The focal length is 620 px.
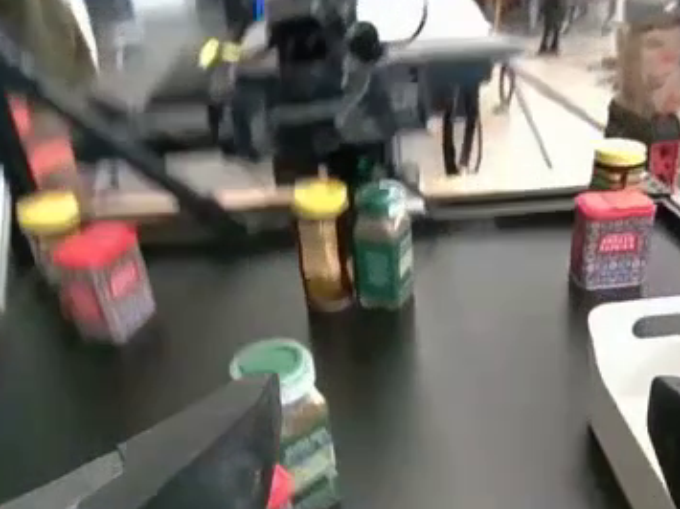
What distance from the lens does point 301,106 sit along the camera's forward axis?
53.5 centimetres

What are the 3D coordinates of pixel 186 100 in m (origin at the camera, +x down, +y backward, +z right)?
(-0.271, -1.160, -0.266)

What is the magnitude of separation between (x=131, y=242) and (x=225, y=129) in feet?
0.477

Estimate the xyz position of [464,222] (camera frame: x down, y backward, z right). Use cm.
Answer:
(-3.7, -73.8, 15.0)

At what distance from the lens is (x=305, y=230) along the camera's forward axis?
0.569 m

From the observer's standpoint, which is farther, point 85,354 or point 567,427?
point 85,354

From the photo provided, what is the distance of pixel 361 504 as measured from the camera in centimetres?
38.0

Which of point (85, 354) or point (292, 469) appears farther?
point (85, 354)

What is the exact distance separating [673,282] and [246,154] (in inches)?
16.62

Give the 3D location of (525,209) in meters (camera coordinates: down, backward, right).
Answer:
(-0.055, -0.744, 0.228)

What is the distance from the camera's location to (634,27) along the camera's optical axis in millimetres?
3248

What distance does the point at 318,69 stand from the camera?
52.6 centimetres

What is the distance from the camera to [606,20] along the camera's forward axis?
5.051 meters

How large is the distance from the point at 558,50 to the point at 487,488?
5.522m

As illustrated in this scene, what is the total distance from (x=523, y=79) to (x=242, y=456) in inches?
197.25

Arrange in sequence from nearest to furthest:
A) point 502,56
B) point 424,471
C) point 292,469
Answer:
1. point 292,469
2. point 424,471
3. point 502,56

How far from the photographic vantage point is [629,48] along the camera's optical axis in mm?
3330

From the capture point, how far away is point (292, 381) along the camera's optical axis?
32.5cm

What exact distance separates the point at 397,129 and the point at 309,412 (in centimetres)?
26.4

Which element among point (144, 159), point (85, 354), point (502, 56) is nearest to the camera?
point (85, 354)

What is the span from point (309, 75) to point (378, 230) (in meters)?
0.142

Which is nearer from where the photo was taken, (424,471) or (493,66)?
(424,471)

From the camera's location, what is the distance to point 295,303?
0.617m
